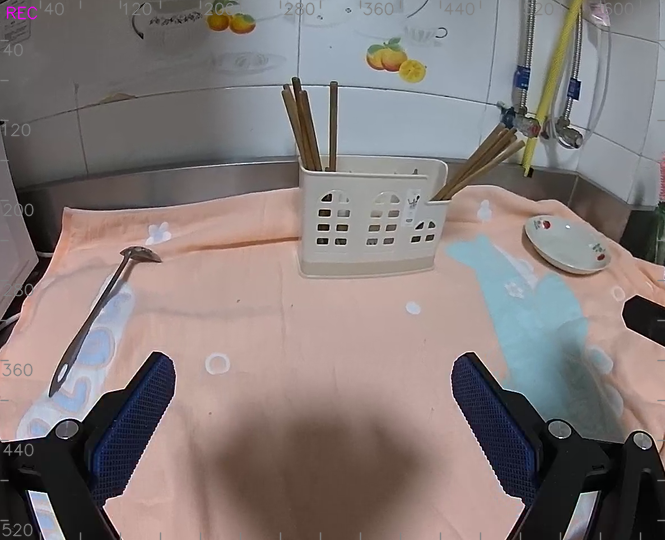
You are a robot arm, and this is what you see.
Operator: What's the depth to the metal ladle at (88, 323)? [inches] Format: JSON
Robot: {"answer_in": 12.3}
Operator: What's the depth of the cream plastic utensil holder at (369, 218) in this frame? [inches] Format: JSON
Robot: {"answer_in": 15.9}
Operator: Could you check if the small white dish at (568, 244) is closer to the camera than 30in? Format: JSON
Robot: {"answer": true}
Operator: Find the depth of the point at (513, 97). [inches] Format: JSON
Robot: {"answer_in": 19.8}
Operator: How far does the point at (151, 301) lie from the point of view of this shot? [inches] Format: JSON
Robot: {"answer_in": 14.4}
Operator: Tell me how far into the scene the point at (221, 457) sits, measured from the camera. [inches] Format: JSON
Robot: {"answer_in": 9.4}
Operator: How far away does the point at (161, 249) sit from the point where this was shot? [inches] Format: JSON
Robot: {"answer_in": 17.6}
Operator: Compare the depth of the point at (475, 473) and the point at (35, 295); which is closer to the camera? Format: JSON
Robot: {"answer": "point at (475, 473)"}
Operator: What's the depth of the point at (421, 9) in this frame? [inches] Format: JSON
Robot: {"answer_in": 15.6}
